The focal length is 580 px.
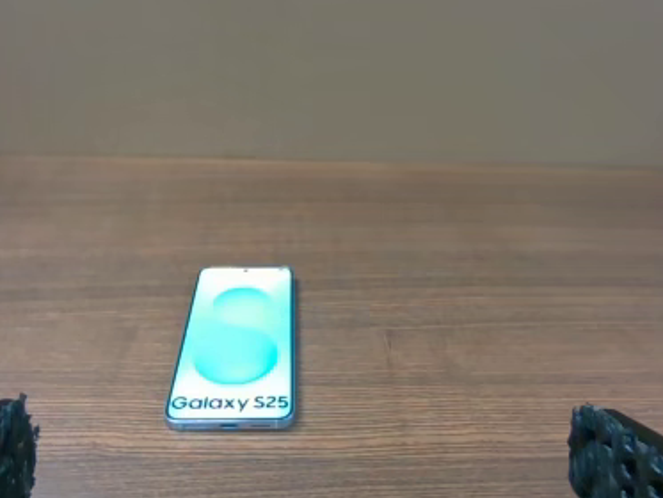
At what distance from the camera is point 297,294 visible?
0.414m

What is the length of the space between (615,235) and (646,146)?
19.5 cm

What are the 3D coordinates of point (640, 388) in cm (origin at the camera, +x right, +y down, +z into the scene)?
(18.6, 8.4, 35.4)

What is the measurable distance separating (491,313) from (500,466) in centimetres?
12.8

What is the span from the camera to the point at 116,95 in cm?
57.0

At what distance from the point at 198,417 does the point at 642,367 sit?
275mm

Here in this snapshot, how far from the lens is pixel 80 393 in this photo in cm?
32.3

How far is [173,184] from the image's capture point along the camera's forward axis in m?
0.549

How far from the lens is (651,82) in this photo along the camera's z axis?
0.605 meters

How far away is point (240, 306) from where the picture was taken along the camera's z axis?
0.386 metres

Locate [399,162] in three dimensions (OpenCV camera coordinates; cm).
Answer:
(7.2, -9.4, 62.5)

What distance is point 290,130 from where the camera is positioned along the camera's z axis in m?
0.604

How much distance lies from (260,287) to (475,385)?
0.155 m

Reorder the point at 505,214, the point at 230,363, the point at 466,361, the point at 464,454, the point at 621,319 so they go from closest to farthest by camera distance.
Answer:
1. the point at 464,454
2. the point at 230,363
3. the point at 466,361
4. the point at 621,319
5. the point at 505,214

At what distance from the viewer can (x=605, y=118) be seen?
62.3 cm

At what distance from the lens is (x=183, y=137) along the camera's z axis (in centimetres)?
60.0

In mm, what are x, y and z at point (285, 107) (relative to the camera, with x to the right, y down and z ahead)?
(-48, -146, 591)

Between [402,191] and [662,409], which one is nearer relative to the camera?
[662,409]

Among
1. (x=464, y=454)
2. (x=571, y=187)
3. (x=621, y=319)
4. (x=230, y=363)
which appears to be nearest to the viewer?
(x=464, y=454)

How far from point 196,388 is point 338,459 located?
0.088 meters

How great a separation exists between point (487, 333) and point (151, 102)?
40.0 centimetres

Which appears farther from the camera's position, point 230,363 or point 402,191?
point 402,191

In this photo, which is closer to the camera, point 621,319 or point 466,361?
point 466,361
